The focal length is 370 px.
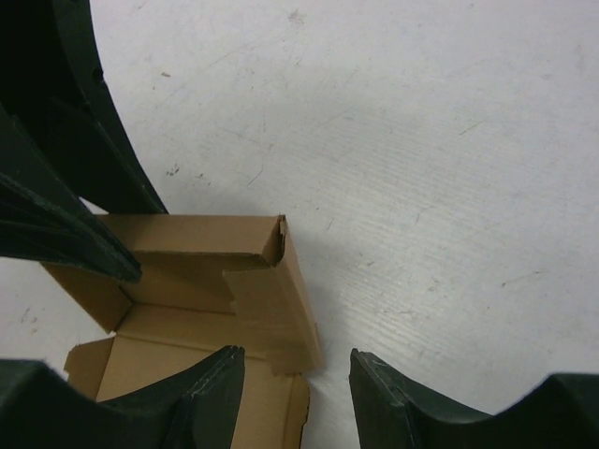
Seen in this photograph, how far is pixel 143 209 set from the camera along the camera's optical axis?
17.7cm

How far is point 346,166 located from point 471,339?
12.6 cm

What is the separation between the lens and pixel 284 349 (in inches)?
6.91

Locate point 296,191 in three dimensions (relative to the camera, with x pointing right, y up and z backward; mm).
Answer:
(-1, 21, -246)

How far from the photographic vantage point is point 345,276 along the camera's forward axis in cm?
21.3

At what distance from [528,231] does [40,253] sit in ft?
0.776

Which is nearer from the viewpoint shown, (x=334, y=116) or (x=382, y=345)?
(x=382, y=345)

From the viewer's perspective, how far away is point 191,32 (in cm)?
35.5

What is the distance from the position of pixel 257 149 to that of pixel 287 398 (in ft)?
0.554

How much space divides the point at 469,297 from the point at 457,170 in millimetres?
77

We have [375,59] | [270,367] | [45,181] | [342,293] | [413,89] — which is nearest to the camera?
[45,181]

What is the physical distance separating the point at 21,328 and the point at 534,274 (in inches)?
13.02

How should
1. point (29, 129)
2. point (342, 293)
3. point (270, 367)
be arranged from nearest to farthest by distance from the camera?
1. point (29, 129)
2. point (270, 367)
3. point (342, 293)

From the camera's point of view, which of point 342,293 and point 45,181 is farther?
point 342,293

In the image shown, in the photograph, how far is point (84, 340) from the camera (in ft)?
0.794

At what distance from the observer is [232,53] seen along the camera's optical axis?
32.4cm

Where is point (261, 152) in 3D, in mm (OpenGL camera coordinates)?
(-26, 52, -269)

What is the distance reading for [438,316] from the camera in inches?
7.49

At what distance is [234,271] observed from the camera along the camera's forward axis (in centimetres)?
15.4

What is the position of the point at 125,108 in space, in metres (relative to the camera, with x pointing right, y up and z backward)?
(-0.157, 0.105, -0.334)

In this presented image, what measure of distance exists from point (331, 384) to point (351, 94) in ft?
0.643

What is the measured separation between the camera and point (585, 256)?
18.3 cm

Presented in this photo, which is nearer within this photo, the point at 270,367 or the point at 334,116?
the point at 270,367
